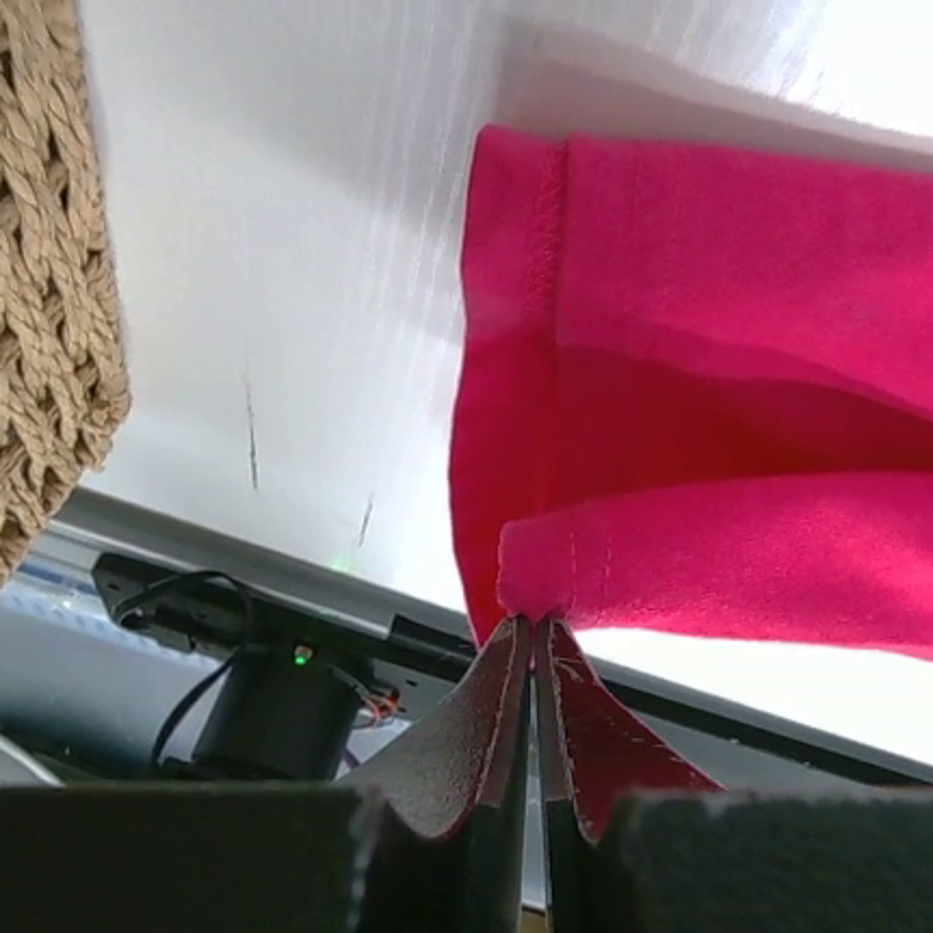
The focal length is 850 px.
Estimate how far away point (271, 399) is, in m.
0.252
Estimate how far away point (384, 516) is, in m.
0.294
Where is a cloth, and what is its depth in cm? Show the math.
Location: (789, 399)
Endpoints: (828, 641), (880, 170)
Size in the image = sqrt((880 - 828)^2 + (641 - 170)^2) = 474 px
Physical size: about 10.2 cm
Depth = focal length * physical size / size in the image = 850 * 10.2 / 474 = 18.3 cm
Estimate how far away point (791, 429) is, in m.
0.185
